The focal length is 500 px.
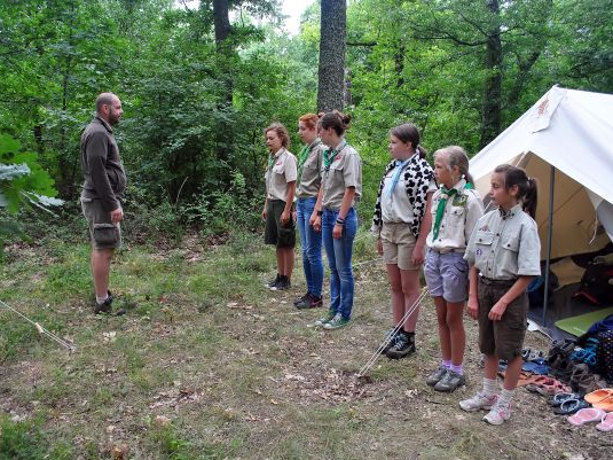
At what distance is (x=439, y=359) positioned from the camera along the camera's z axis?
13.1 feet

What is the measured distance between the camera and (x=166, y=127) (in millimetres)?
7903

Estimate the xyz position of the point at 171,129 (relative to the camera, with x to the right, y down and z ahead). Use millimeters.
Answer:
(-2143, -1598, 7904)

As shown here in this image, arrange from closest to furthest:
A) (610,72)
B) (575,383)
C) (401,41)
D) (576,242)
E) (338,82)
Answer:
(575,383)
(576,242)
(338,82)
(610,72)
(401,41)

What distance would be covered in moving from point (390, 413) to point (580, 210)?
420 centimetres

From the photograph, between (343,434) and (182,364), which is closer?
(343,434)

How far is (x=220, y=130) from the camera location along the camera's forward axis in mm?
8212

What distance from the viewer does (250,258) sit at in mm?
6430

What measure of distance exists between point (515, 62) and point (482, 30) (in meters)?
1.38

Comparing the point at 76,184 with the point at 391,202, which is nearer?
the point at 391,202

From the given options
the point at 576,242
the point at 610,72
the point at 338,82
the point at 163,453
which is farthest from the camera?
the point at 610,72

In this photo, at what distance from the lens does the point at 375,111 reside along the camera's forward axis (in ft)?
37.9

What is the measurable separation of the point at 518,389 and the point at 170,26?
937 cm

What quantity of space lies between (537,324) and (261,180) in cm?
529

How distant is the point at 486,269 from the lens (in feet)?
9.85

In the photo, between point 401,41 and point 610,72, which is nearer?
point 610,72

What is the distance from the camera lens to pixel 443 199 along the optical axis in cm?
334

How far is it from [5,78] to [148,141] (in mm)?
2135

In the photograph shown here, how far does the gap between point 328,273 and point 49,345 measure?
10.7ft

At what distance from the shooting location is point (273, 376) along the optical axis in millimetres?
3728

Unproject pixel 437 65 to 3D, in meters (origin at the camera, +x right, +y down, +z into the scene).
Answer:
(2.94, -3.69, 11.30)

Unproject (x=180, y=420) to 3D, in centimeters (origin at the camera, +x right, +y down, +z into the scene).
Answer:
(-79, 119, 311)

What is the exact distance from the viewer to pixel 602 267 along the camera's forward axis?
5.37 m
